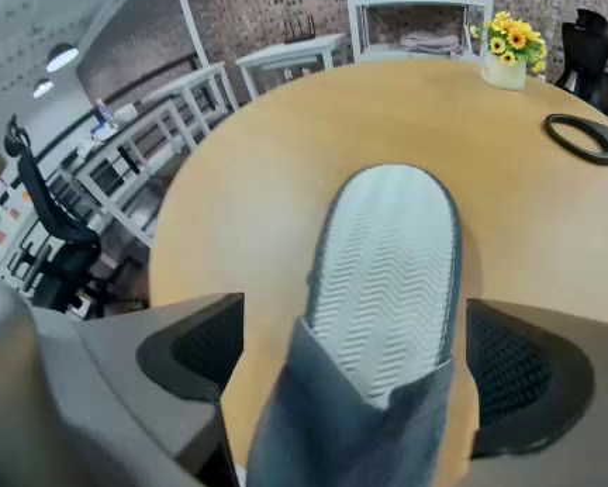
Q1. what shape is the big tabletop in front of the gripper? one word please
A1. round

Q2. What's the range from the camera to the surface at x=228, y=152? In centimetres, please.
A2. roughly 37.1 centimetres

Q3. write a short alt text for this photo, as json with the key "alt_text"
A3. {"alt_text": "a gripper reaching toward a grey slipper with a pale ridged insole on a round wooden table, with yellow flowers in a white pot near the far edge"}

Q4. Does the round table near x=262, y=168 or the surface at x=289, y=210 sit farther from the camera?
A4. the round table near x=262, y=168

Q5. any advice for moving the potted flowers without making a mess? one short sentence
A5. grip the white pot rather than the yellow blooms, and keep it upright.

